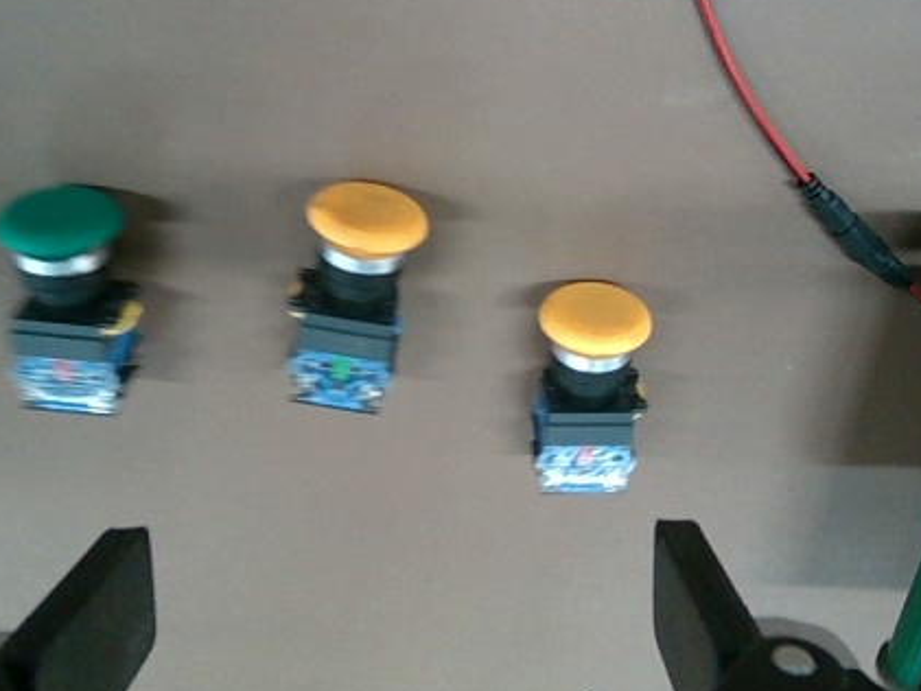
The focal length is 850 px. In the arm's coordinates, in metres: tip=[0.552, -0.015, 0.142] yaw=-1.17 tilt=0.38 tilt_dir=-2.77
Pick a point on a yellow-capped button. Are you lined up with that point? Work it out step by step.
Yellow-capped button: at (370, 221)
Going straight down, the gripper lands at: (435, 204)
Error right in the picture ≈ -0.019 m
Error up in the picture ≈ 0.006 m
Picture right, in the arm's axes = (cos(yaw), sin(yaw)) = (cos(-1.17), sin(-1.17)) = (0.390, -0.921)
Picture up, in the arm's axes = (-sin(yaw), cos(yaw)) = (0.921, 0.390)
Move = error right × picture right + error up × picture up = -0.019 × (0.390, -0.921) + 0.006 × (0.921, 0.390) = (-0.002, 0.020) m
New position = tip + move = (0.552, -0.015) + (-0.002, 0.020) = (0.550, 0.005) m
Length of the move = √((-0.002)² + 0.020²) = 0.02010 m
Lined up (within 0.02 m)? 0.02010 ≥ 0.02, so no
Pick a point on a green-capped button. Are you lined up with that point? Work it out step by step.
Green-capped button: at (57, 221)
Going straight down, the gripper lands at: (435, 204)
Error right in the picture ≈ -0.123 m
Error up in the picture ≈ 0.007 m
Picture right, in the arm's axes = (cos(yaw), sin(yaw)) = (cos(-1.17), sin(-1.17)) = (0.390, -0.921)
Picture up, in the arm's axes = (-sin(yaw), cos(yaw)) = (0.921, 0.390)
Move = error right × picture right + error up × picture up = -0.123 × (0.390, -0.921) + 0.007 × (0.921, 0.390) = (-0.042, 0.116) m
New position = tip + move = (0.552, -0.015) + (-0.042, 0.116) = (0.510, 0.101) m
Length of the move = √((-0.042)² + 0.116²) = 0.123 m
Lined up (within 0.02 m)? 0.123 ≥ 0.02, so no
